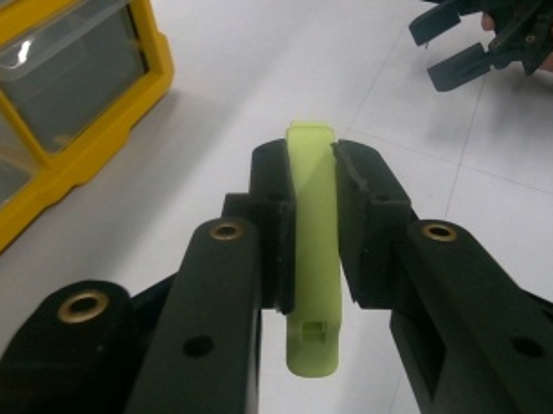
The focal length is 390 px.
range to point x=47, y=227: 27 cm
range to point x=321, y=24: 43 cm
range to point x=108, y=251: 26 cm
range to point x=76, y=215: 28 cm
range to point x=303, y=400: 20 cm
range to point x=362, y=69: 38 cm
